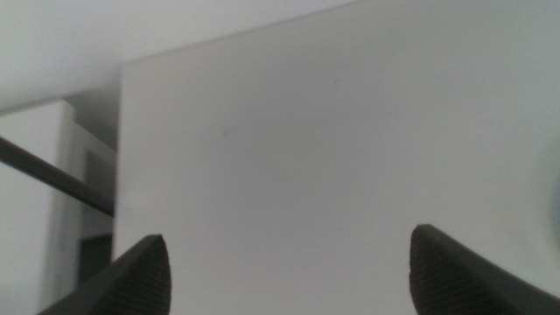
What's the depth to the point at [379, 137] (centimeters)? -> Approximately 45 centimeters
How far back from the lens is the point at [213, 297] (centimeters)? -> Approximately 40 centimeters
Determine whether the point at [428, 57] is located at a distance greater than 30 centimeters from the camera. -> Yep
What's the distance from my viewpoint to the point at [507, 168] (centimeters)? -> Approximately 40 centimeters
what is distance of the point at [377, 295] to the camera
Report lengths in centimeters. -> Approximately 38 centimeters
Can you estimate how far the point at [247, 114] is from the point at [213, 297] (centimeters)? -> Approximately 22 centimeters
